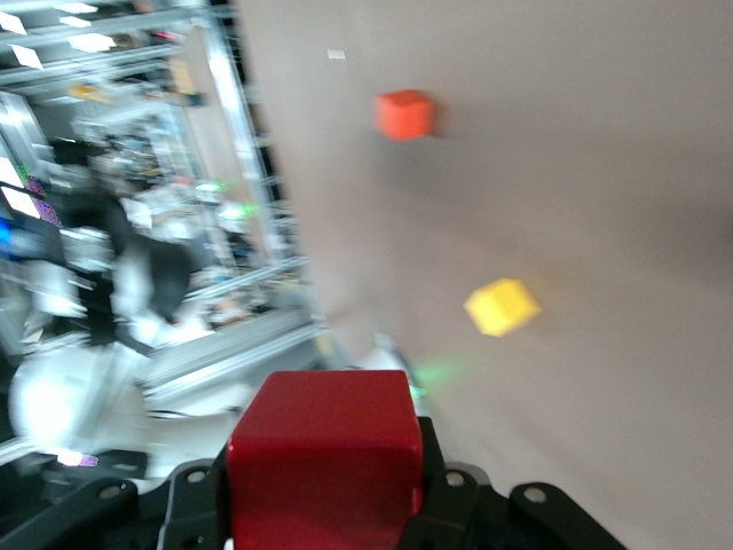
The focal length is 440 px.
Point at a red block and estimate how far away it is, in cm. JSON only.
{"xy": [324, 452], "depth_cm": 11.9}
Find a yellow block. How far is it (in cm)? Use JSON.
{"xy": [502, 306], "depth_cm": 56.1}
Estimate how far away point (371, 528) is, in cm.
12.3
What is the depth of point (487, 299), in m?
0.562
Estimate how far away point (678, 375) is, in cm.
40.9
